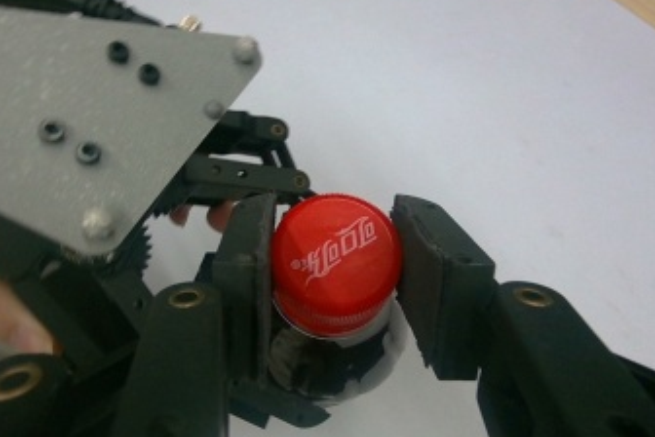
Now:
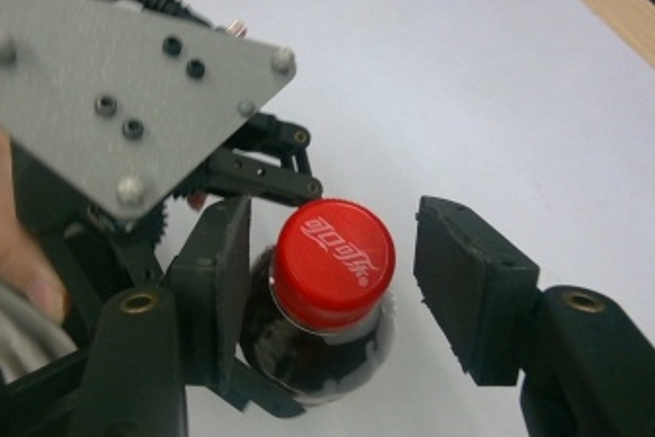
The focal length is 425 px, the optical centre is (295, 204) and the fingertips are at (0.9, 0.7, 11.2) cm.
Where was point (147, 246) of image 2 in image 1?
[133, 274]
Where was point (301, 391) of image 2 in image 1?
[323, 395]
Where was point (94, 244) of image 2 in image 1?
[74, 282]
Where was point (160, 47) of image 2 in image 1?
[105, 56]
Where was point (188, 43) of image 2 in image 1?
[136, 47]
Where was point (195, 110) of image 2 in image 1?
[157, 120]
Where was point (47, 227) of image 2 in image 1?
[19, 271]
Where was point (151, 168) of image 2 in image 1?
[116, 195]
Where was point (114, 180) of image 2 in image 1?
[76, 215]
